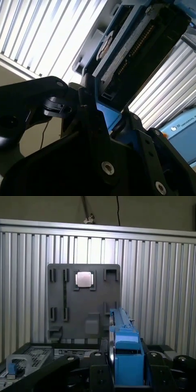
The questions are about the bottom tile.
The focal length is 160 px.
In the real scene, the small square silver chip seen at 84,279 and the grey fixture tray seen at 83,314 are separated by 10.1 centimetres, point to point.
Relative to the blue latch seen at 14,365, the small square silver chip seen at 84,279 is further back by 13.2 centimetres.
The ribbed aluminium table seen at 183,298 and the disk seen at 126,355 sit about 43.2 centimetres from each other.
From the spot at pixel 153,369 to the spot at pixel 6,322 it is 49.0 centimetres.
The distance from the camera to the disk seen at 126,355 is 11.3 centimetres.
